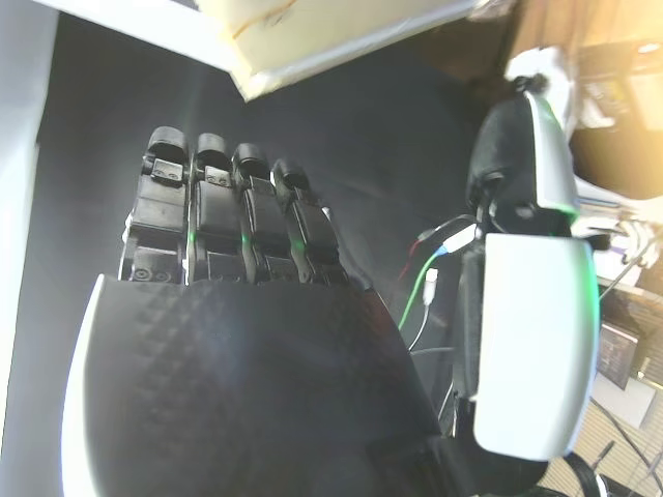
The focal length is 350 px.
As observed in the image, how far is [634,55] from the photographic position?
0.47m

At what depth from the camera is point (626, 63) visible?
48.7 cm

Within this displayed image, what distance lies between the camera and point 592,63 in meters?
0.52

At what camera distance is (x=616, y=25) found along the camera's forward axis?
479 mm

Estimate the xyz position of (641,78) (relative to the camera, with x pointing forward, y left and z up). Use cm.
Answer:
(48.7, -44.1, 28.7)

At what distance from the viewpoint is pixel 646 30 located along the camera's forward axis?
1.472 ft

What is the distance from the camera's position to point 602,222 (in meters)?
0.87

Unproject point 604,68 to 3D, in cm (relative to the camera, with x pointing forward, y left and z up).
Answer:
(51.5, -40.6, 31.6)

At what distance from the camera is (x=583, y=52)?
1.716ft

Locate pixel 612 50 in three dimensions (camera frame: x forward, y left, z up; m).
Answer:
(0.488, -0.398, 0.328)

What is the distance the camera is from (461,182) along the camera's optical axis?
32.30 inches

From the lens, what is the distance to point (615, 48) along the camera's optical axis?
1.590ft
